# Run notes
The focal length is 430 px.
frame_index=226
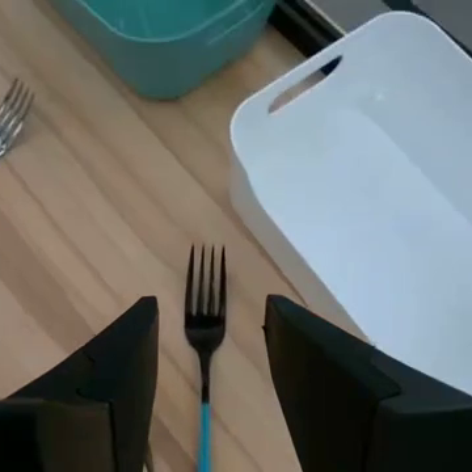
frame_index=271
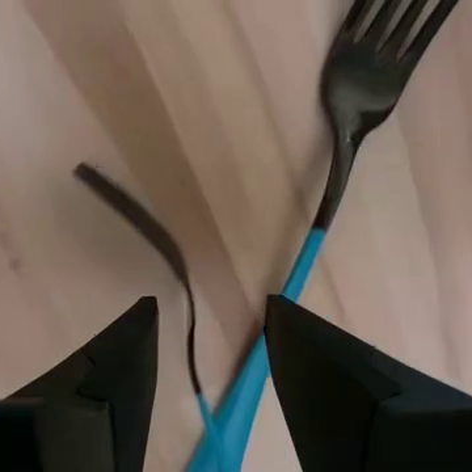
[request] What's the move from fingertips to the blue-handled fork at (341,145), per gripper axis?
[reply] Right by 38 millimeters, up by 38 millimeters, forward by 31 millimeters
